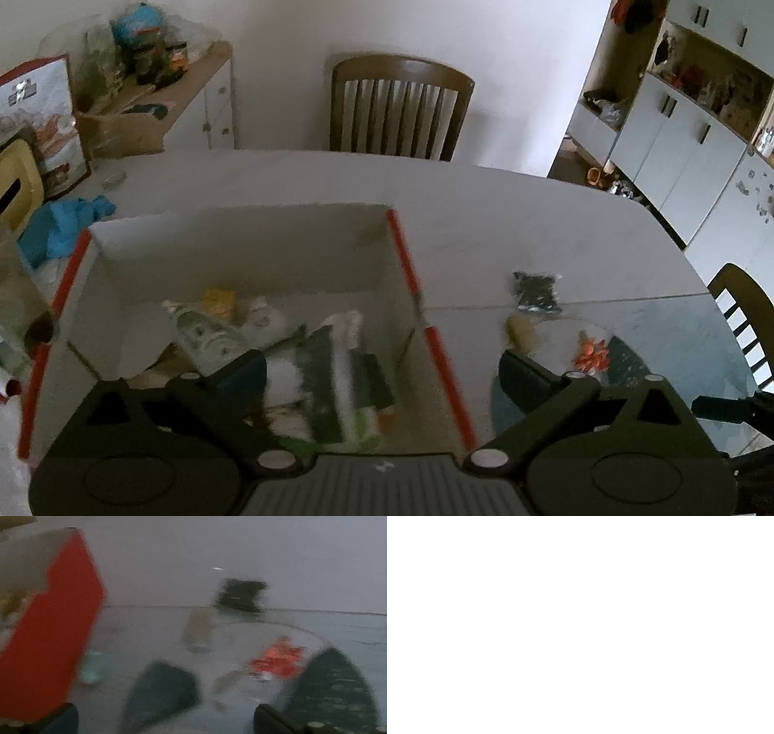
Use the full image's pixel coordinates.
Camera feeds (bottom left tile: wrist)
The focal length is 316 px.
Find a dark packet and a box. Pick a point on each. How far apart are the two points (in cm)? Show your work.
Dark packet: pixel (240, 593), depth ≈ 35.3 cm
Box: pixel (39, 659), depth ≈ 27.6 cm
Difference in the image plane ≈ 21.4 cm
Depth difference = 35.3 - 27.6 = 7.7 cm
Straight-line distance = √(difference in the image plane² + depth difference²) = √(21.4² + 7.7²) = 22.7 cm
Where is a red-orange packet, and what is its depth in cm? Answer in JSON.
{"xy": [278, 661], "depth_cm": 28.5}
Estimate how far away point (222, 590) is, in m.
0.386
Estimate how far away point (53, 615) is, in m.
0.304
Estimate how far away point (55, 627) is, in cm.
30.7
